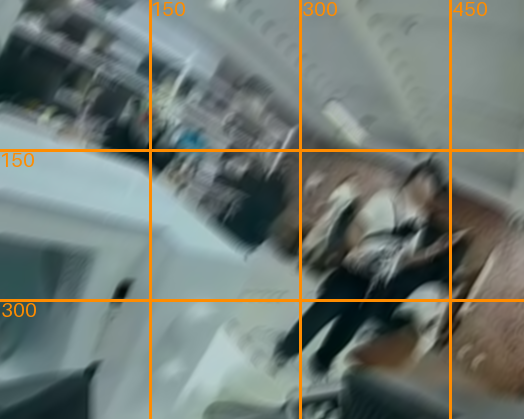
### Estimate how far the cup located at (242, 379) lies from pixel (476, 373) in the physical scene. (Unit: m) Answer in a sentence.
I get 4.79 m.

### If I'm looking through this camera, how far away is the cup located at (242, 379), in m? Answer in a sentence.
It's roughly 0.37 m from the lens.

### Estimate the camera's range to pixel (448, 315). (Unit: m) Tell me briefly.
Depth: 3.22 m.

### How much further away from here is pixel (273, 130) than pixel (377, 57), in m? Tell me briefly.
Around 1.59 m deeper.

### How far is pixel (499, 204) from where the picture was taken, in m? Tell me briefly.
Approximately 3.71 m.

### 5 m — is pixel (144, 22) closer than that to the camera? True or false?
True

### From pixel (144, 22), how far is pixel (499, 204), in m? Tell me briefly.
Estimated: 5.53 m.

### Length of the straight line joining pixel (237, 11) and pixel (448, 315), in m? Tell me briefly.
Roughly 4.56 m.

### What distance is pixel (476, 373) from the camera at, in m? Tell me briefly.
3.38 m, roughly.

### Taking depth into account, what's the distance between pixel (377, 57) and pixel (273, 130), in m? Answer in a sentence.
They're about 1.92 m apart.

